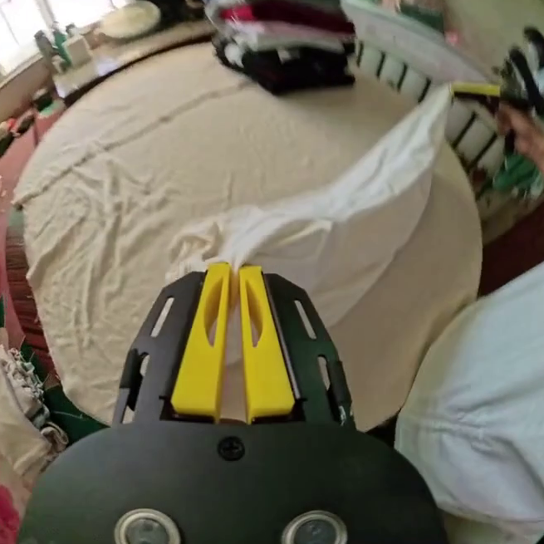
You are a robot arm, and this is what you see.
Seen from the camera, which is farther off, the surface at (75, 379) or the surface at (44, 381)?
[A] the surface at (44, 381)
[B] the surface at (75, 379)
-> A
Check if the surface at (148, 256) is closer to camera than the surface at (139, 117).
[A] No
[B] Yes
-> B
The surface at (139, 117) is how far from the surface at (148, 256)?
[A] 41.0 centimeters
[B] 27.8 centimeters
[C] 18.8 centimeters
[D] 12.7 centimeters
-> A
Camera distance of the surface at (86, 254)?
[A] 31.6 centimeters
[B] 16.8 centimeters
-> A
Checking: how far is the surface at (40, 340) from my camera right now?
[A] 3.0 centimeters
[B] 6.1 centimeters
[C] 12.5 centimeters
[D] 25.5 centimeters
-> D
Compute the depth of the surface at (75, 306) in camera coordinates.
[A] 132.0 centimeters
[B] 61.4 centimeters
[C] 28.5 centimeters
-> C
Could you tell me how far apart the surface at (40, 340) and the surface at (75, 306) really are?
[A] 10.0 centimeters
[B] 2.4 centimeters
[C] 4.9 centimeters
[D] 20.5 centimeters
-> A
